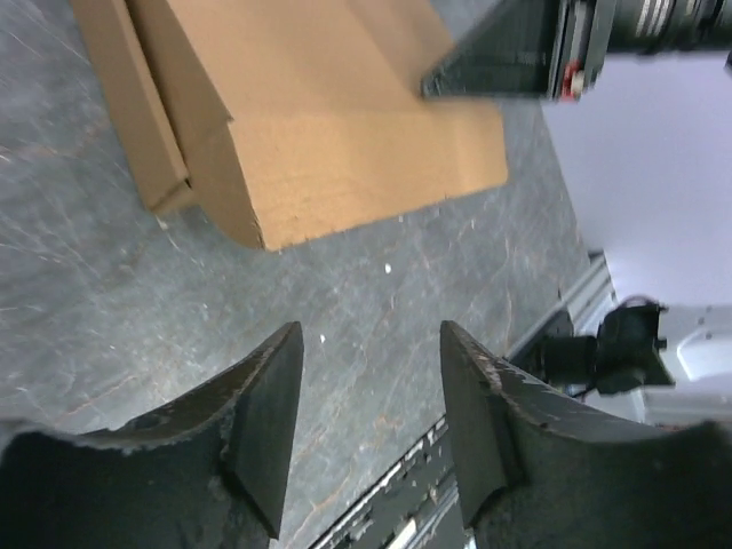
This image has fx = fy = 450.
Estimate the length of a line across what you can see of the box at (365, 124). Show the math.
True size ≈ 28.1 cm
Endpoints: (114, 124), (501, 124)
Size in the image = 501 - 114 = 387 px
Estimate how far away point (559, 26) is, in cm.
24.8
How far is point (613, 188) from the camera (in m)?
0.727
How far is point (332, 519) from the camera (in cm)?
32.2
